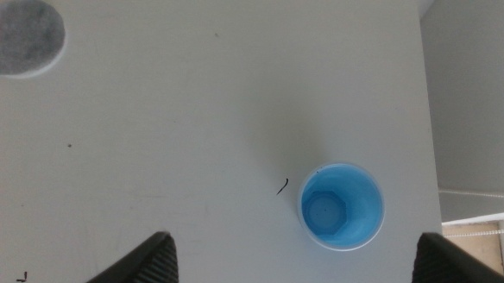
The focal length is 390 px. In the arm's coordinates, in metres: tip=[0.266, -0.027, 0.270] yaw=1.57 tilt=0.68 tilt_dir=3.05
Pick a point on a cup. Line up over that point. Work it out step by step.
Cup: at (340, 207)
Spot straight below the gripper: (264, 279)
Error right in the picture ≈ 0.075 m
Error up in the picture ≈ 0.068 m
Picture right, in the arm's axes = (cos(yaw), sin(yaw)) = (cos(1.57), sin(1.57)) = (0.001, 1.000)
Picture up, in the arm's axes = (-sin(yaw), cos(yaw)) = (-1.000, 0.001)
Move = error right · picture right + error up · picture up = 0.075 · (0.001, 1.000) + 0.068 · (-1.000, 0.001) = (-0.068, 0.075) m
Target = tip + move = (0.266, -0.027) + (-0.068, 0.075) = (0.198, 0.048) m
Distance to move = √((-0.068)² + 0.075²) = 0.101 m
Lined up before moving (within 0.02 m)? 0.101 ≥ 0.02, so no
